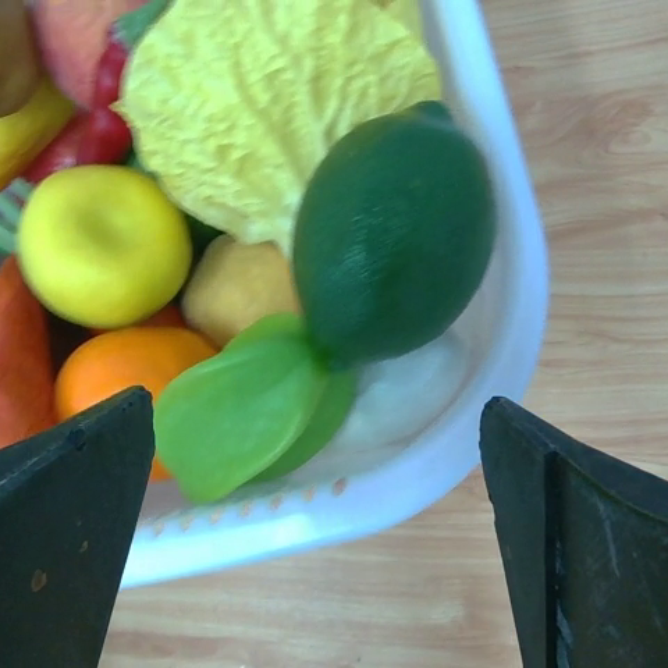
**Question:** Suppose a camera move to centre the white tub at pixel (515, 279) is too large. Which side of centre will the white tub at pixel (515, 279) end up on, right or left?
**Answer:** Left

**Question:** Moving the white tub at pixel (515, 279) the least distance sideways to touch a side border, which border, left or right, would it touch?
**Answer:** Right

